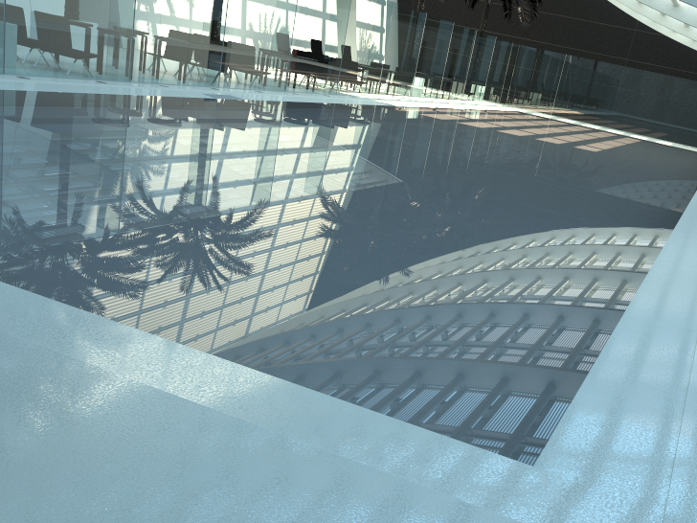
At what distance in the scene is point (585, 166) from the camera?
18.0m

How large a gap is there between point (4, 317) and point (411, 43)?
80.3 feet

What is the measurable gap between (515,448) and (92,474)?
181 centimetres

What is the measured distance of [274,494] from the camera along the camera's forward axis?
2.80 m

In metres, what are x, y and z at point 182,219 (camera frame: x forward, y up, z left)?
(6.61, 0.30, 1.27)

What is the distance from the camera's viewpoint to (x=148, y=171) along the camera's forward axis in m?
8.22

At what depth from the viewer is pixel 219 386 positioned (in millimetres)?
3670

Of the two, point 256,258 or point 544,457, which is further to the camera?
point 256,258

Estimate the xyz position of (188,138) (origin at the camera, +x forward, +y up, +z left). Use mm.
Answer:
(10784, 1485, 1967)

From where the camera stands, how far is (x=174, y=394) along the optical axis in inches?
137

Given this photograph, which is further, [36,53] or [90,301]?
[36,53]

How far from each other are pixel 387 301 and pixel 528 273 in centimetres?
201

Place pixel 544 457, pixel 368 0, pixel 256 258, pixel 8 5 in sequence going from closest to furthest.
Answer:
pixel 544 457 < pixel 256 258 < pixel 8 5 < pixel 368 0

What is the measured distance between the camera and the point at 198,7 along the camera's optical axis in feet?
55.6

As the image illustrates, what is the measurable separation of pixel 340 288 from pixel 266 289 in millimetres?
553

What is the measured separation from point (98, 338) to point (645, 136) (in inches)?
1443

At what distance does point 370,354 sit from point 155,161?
5.06 metres

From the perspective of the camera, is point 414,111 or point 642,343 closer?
point 642,343

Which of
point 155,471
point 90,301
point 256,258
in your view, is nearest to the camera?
point 155,471

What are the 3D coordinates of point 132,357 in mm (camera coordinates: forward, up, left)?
(3810, -438, 973)

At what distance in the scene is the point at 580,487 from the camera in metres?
3.31

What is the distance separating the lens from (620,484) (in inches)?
133

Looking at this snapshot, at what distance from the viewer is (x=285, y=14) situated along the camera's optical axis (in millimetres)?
19921
